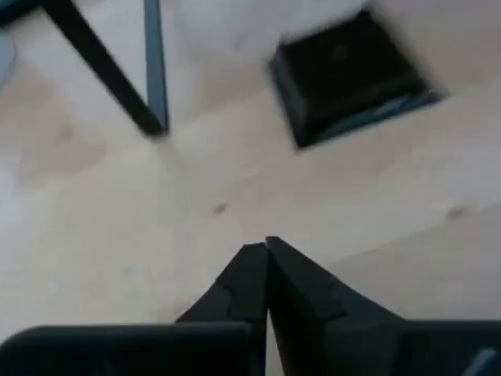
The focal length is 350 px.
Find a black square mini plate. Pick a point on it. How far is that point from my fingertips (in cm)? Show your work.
Where the fingertips would meet: pixel (259, 248), depth ≈ 11.0 cm
Black square mini plate: pixel (348, 82), depth ≈ 15.4 cm
Ahead = object depth − fingertip depth = 15.4 − 11.0 = 4.4 cm
Right of the fingertips ≈ 4.4 cm
Down from the fingertips ≈ -6.7 cm
Straight-line distance = √(ahead² + right² + down²) = √(4.4² + 4.4² + (-6.7)²) = 9.1 cm
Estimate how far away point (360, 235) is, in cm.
12.5
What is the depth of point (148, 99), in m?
0.205
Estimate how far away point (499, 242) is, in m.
0.108
